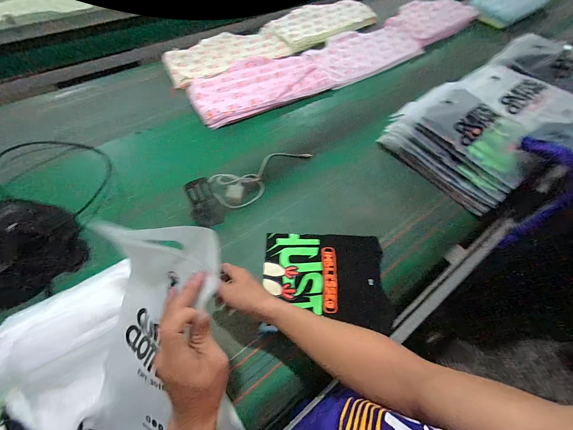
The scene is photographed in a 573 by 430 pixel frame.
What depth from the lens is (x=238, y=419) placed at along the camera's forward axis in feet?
1.45

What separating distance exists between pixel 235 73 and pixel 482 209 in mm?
910

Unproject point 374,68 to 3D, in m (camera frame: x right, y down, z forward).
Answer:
(0.349, -0.581, 0.995)

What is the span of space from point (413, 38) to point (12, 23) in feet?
5.99

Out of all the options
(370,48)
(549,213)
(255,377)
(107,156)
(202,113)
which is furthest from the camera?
(370,48)

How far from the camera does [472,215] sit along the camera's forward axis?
0.67m

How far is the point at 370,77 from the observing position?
961 millimetres

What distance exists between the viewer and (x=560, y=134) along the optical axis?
503 millimetres

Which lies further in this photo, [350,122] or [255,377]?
[350,122]

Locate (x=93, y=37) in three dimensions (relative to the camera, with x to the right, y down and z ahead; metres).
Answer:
(-0.997, -0.916, 1.293)

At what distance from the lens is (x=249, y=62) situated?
974 millimetres

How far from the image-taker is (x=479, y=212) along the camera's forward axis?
656 millimetres

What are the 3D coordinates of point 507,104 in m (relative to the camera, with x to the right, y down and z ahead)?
(0.653, -0.327, 0.741)

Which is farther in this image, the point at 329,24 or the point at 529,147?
the point at 329,24

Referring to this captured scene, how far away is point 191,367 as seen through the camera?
246mm

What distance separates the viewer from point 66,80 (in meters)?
1.26

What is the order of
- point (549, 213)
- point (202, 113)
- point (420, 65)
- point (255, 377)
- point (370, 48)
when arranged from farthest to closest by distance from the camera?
point (370, 48)
point (420, 65)
point (202, 113)
point (549, 213)
point (255, 377)

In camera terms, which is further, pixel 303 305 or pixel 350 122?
pixel 350 122

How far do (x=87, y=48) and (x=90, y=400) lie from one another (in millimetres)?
1635

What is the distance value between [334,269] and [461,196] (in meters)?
0.42

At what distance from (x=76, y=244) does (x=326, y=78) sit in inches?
36.73

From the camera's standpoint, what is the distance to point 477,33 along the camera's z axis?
1.15 meters

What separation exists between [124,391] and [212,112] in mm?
733
